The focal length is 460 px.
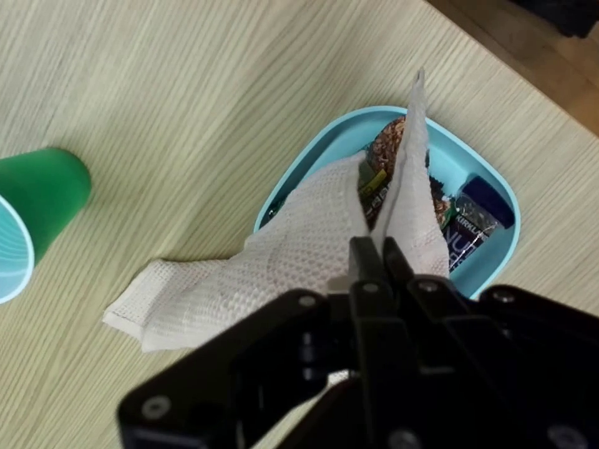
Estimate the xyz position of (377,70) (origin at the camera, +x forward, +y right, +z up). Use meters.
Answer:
(0.339, 0.058, 0.114)

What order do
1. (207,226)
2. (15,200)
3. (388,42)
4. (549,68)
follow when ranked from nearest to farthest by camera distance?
(15,200) → (388,42) → (207,226) → (549,68)

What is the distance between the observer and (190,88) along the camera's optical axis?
34.9 centimetres

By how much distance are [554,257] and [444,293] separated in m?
0.324

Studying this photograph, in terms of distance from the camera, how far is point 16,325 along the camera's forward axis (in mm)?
446

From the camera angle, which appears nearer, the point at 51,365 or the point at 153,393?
the point at 153,393

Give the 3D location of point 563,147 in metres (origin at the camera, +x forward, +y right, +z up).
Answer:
(0.356, 0.205, 0.060)

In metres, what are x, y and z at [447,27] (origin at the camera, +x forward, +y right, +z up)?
(0.325, 0.105, 0.141)

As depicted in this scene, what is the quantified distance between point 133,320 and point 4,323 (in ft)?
0.437

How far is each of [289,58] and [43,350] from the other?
37.4 centimetres

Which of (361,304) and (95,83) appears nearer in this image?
(361,304)

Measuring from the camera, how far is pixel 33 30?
1.102ft

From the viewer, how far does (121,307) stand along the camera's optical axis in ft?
1.413

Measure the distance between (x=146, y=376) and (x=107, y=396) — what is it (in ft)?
0.177

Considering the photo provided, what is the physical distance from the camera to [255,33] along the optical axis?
33.2cm

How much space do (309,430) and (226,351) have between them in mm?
28

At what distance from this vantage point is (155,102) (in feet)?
1.161

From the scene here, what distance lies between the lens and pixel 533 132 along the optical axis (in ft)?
1.157

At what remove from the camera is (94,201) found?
0.390 metres

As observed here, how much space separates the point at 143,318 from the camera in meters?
0.430

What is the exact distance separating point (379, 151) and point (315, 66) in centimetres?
8.2

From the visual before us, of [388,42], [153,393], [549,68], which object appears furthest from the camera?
[549,68]

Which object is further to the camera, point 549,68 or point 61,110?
point 549,68
